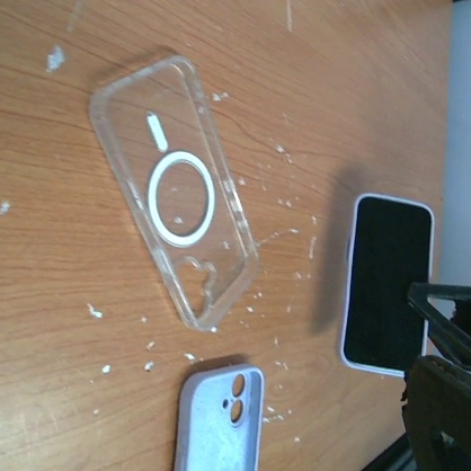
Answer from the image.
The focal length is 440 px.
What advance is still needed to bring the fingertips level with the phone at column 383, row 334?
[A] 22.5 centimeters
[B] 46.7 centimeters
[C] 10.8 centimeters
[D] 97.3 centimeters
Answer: [A]
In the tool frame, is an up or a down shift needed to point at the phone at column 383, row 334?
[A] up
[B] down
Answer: [B]
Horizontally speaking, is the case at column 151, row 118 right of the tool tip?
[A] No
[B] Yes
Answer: [A]
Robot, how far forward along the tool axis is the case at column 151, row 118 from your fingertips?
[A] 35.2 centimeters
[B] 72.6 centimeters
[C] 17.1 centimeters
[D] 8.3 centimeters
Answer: [C]
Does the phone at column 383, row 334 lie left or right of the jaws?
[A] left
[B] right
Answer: [B]
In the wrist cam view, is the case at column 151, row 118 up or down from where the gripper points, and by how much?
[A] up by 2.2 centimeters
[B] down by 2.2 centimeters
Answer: [A]
